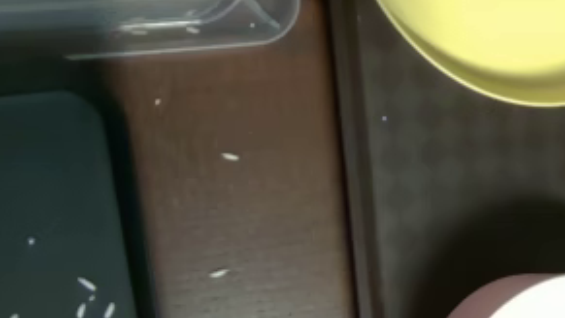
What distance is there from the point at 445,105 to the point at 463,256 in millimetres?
70

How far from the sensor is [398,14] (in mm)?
264

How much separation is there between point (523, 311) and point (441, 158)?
0.256 ft

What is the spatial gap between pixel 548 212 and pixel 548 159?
0.083 feet

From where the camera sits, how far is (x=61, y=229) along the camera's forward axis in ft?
0.813

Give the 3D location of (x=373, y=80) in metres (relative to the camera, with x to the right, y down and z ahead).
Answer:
(0.040, -0.034, 0.267)

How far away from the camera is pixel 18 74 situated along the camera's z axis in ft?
0.793

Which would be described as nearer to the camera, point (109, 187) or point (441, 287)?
point (109, 187)

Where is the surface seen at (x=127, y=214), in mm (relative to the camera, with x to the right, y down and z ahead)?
(-58, 21, 252)

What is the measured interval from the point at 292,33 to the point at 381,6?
39 mm

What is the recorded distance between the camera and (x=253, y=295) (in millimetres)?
265

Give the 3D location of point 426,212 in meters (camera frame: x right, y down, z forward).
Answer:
(0.064, 0.024, 0.275)

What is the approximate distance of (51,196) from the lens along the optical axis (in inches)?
9.70

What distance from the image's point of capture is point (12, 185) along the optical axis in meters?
0.244

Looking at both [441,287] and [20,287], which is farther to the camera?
[441,287]

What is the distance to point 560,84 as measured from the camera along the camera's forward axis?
0.900 ft

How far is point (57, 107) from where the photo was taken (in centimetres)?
24.5

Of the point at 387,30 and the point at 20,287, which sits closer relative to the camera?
the point at 20,287

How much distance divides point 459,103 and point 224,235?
0.383 ft

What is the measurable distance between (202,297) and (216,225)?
0.029 meters

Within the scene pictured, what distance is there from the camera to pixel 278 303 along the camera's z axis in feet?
0.878
